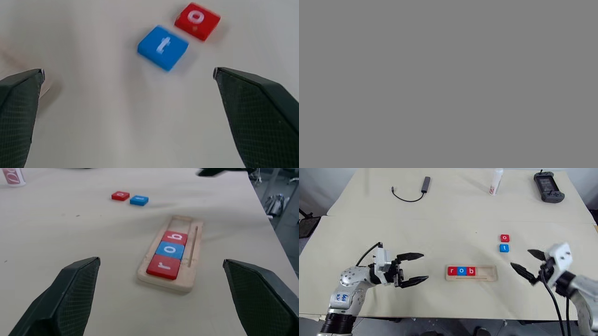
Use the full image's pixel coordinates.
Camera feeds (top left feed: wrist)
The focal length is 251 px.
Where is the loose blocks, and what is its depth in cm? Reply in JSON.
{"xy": [162, 47], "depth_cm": 21.5}
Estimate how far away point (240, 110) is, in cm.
8.5
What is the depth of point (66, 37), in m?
0.23
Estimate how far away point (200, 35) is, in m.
0.23
